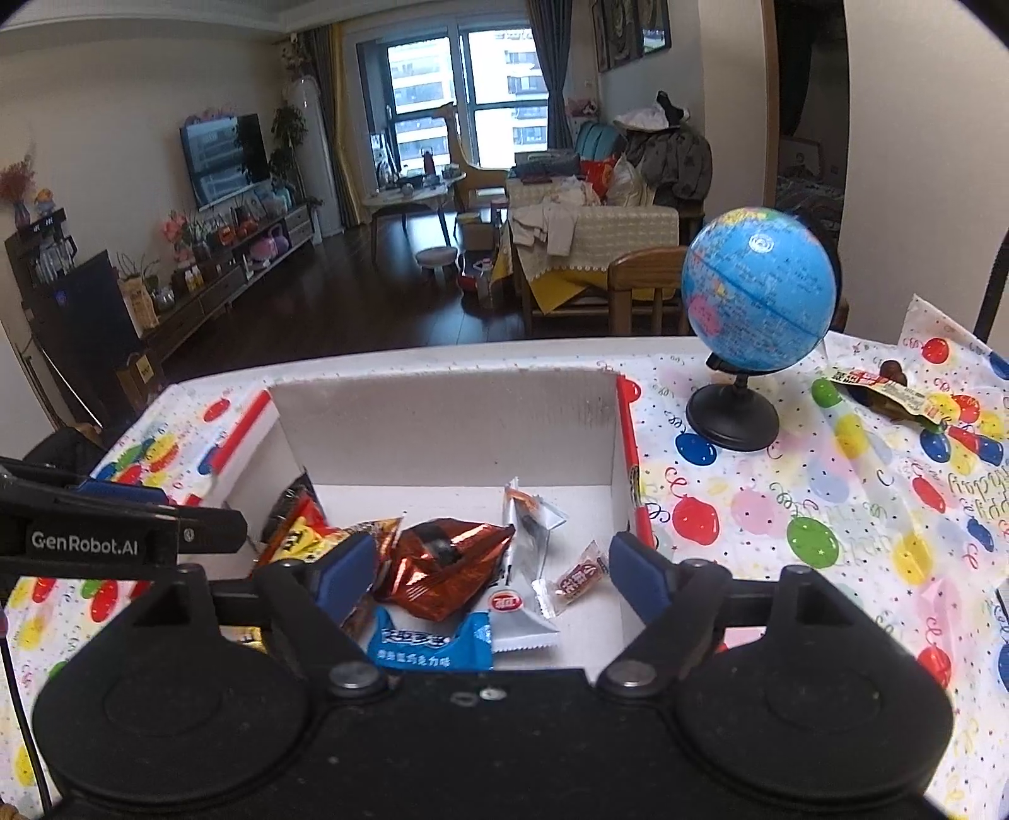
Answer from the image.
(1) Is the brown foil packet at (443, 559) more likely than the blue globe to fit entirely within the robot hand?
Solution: yes
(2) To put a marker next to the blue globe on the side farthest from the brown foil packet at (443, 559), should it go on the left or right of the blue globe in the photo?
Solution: right
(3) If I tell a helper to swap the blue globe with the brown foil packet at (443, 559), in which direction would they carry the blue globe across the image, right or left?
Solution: left
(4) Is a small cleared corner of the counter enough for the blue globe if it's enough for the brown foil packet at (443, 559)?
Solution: no
